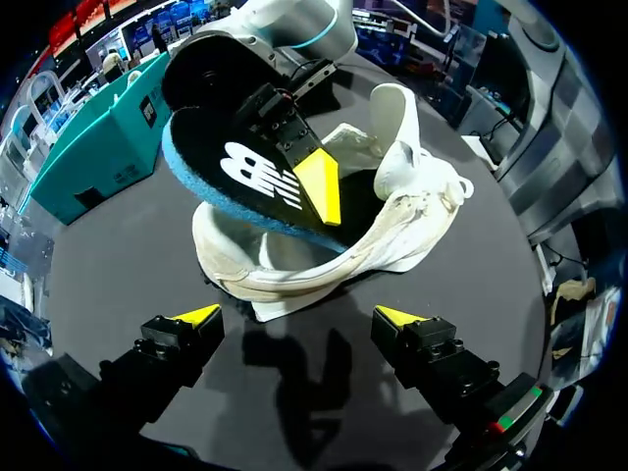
What depth does the camera see the point at (406, 120) at?
It's 83 millimeters away.
What depth does the camera see the point at (431, 291) at?
It's 195 millimeters away.
What depth does the camera see the point at (286, 216) at?
It's 79 millimeters away.
What depth does the camera see the point at (435, 79) at?
It's 1783 millimeters away.
What depth does the camera see the point at (286, 78) at?
It's 126 millimeters away.
What depth does the camera see the point at (202, 74) at?
It's 89 millimeters away.
